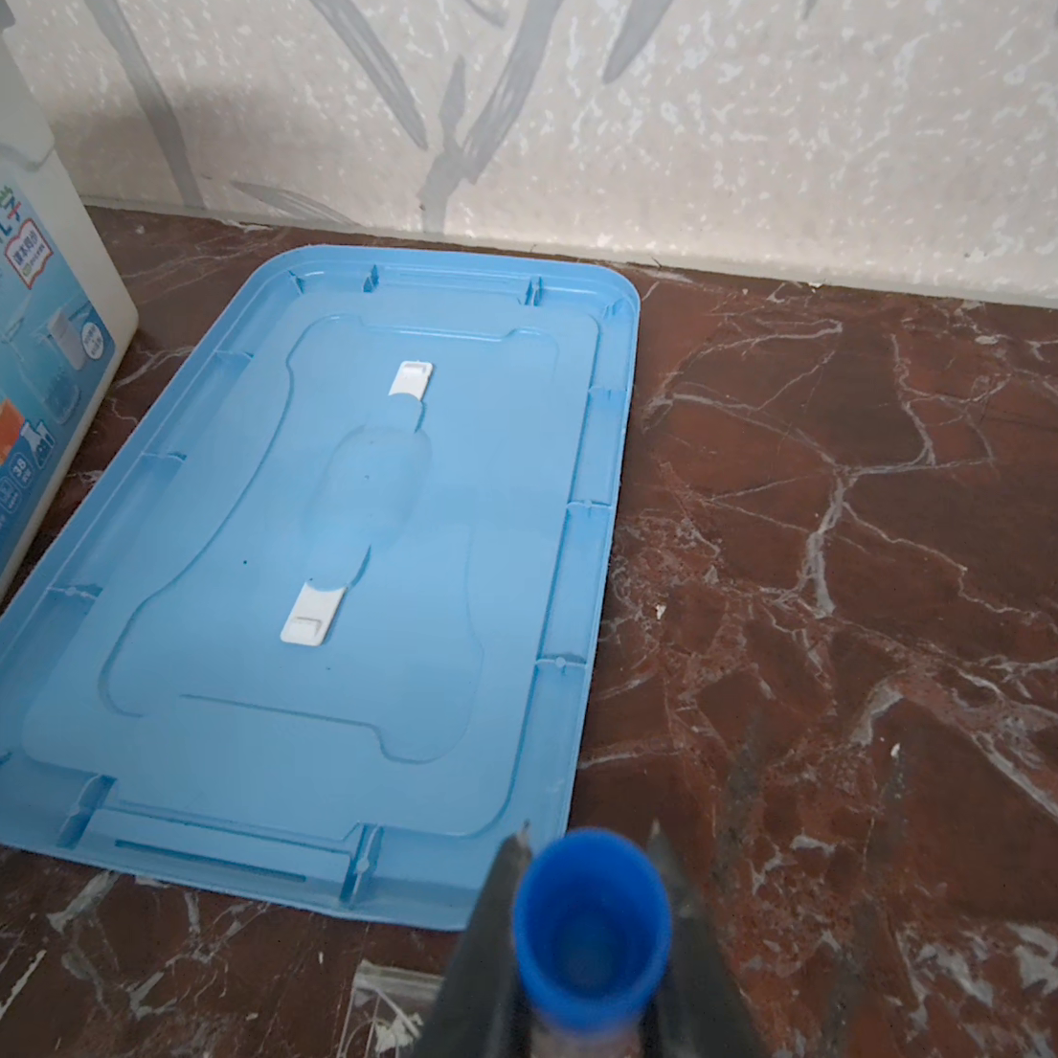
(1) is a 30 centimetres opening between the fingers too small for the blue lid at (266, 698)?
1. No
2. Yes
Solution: 1
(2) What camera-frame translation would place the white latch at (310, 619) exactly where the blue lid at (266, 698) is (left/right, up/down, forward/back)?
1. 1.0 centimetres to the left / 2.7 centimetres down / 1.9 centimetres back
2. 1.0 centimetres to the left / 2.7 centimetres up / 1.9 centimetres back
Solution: 1
